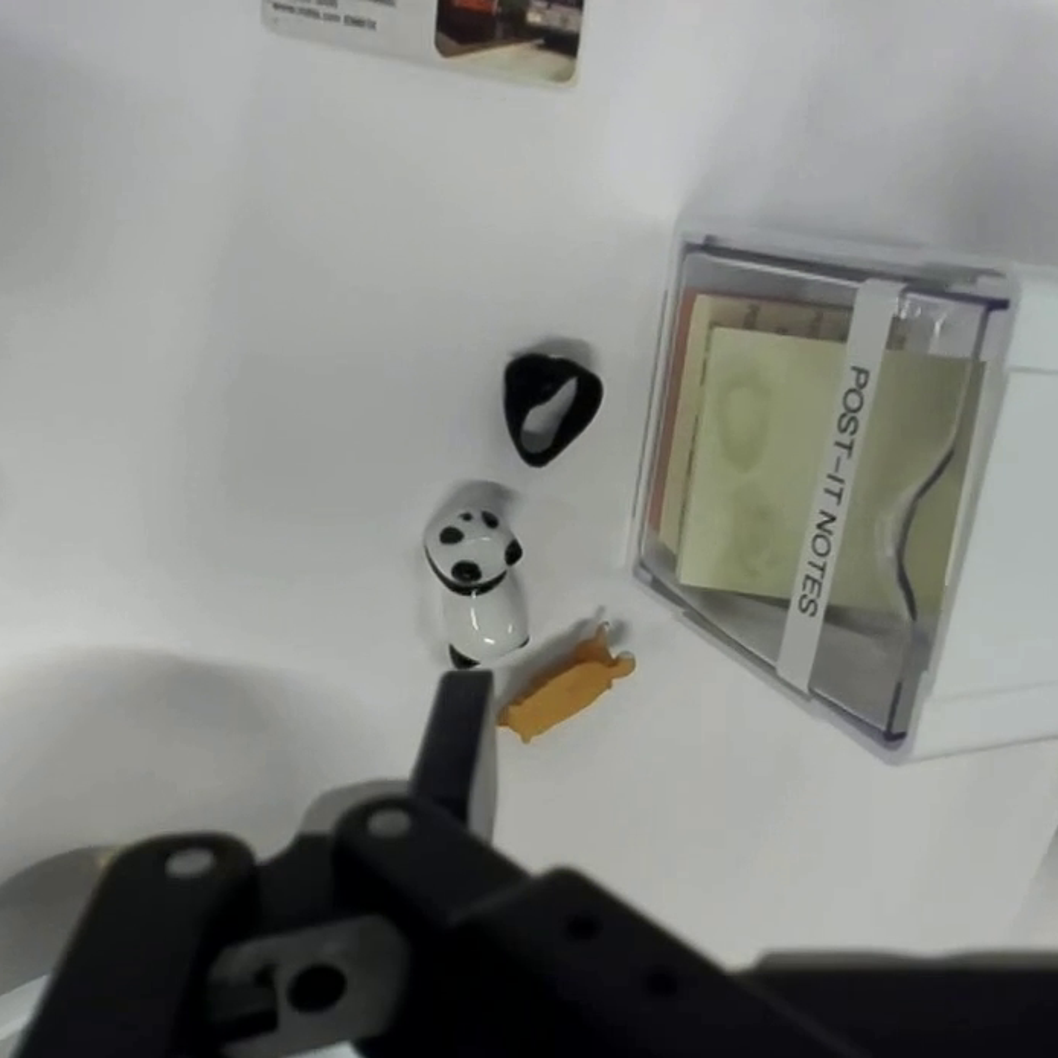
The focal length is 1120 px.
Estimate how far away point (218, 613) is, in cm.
31.4
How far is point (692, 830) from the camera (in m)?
0.427
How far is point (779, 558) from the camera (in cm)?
28.2
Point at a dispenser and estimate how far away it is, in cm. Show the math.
Pixel: (977, 503)
Endpoints: (937, 755), (1008, 272)
Apparent span = sqrt((1008 - 937)^2 + (755 - 272)^2) = 488 px
True span: about 10.6 cm
Depth = focal length * true span / apparent span = 1120 * 10.6 / 488 = 24.3 cm
